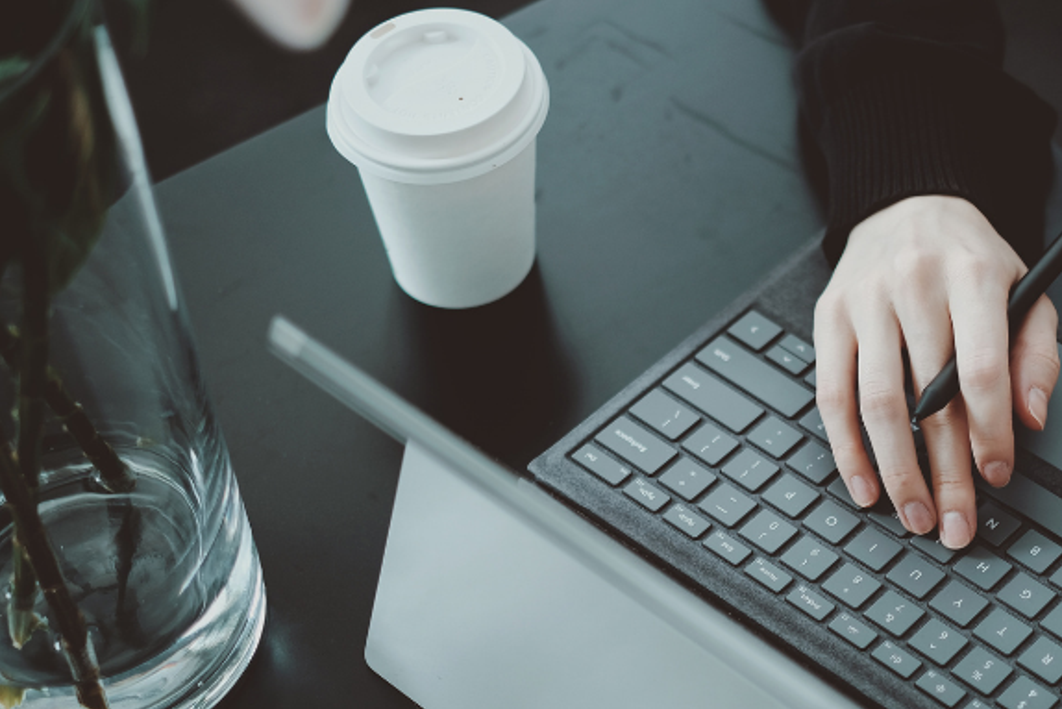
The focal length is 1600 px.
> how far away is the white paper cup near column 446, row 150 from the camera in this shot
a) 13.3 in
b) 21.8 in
b
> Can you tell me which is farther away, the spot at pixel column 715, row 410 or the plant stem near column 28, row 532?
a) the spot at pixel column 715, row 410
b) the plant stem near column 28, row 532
a
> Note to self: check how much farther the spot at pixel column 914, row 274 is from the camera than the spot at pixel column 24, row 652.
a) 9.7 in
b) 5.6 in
b
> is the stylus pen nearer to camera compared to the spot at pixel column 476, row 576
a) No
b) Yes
a
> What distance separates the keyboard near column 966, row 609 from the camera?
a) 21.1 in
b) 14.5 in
a
